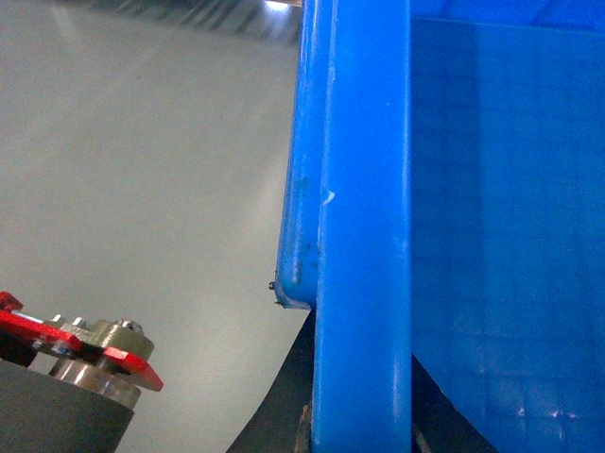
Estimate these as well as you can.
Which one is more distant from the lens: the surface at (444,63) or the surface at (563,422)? The surface at (444,63).
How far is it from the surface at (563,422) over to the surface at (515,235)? 10.8 cm.
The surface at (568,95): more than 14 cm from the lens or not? Yes.
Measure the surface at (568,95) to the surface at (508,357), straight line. 18.0 cm.
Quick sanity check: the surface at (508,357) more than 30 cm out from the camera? No.
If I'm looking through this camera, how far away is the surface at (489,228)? 23.3 cm.
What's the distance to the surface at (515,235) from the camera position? 23.3 cm.
